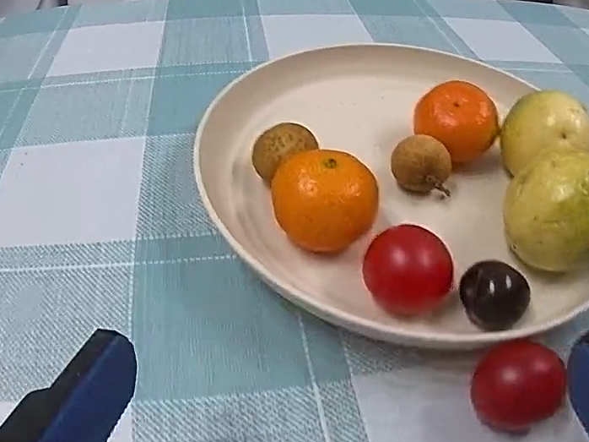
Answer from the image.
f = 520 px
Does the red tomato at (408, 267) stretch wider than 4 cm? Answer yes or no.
no

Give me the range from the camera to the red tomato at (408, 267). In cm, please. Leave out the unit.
16.7

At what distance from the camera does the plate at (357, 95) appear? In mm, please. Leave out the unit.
285

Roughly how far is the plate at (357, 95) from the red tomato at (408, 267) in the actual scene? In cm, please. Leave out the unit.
14.1

